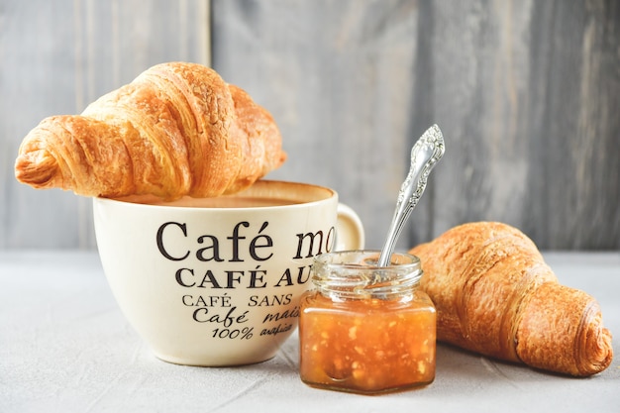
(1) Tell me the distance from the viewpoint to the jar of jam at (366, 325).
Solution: About 59.2 centimeters
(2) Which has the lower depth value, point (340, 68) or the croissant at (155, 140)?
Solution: The croissant at (155, 140)
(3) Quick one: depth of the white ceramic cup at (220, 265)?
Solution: About 61.9 centimeters
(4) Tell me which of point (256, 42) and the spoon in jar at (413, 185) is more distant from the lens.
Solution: Point (256, 42)
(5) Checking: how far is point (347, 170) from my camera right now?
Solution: About 95.2 centimeters
